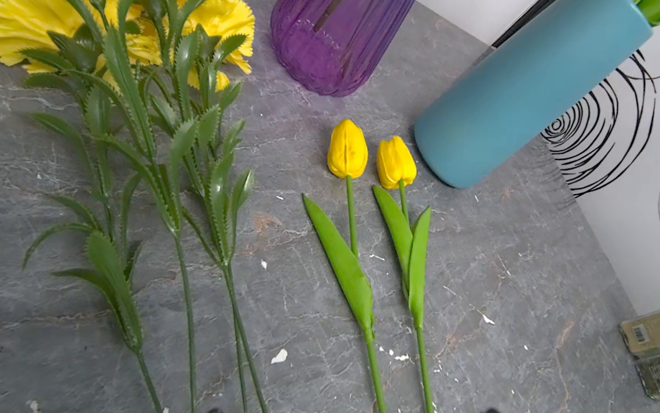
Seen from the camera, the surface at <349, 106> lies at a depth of 15.6 inches.
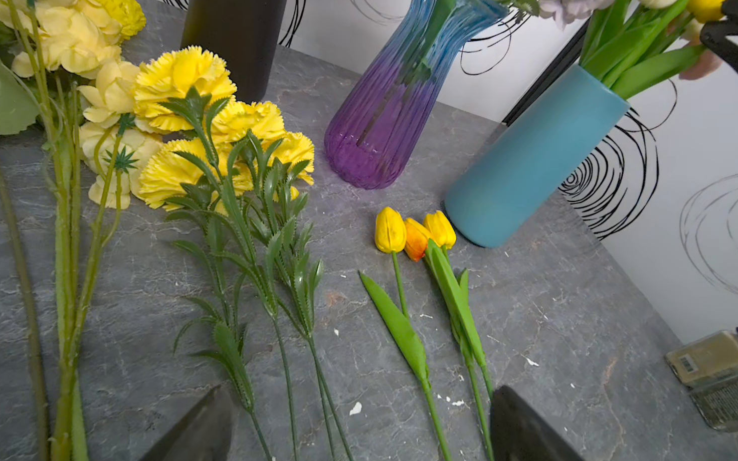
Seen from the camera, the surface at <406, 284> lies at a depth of 14.0 inches.
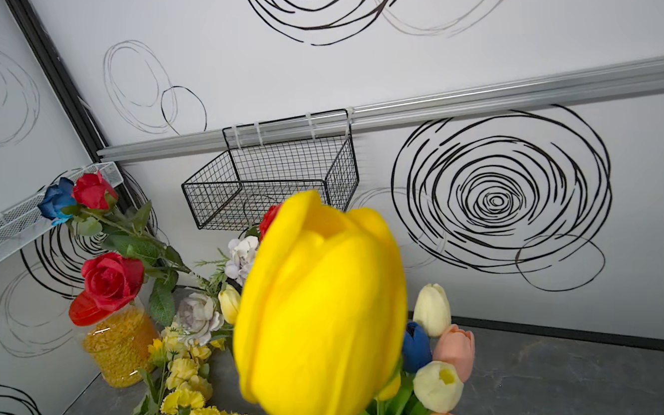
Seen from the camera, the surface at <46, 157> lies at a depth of 28.2 inches.
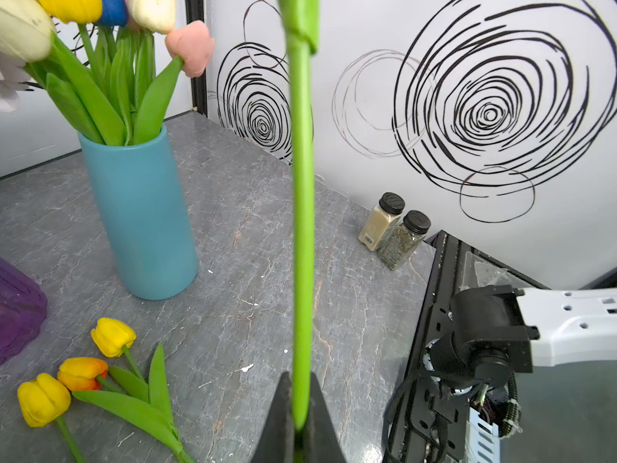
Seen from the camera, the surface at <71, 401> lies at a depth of 10.2 inches.
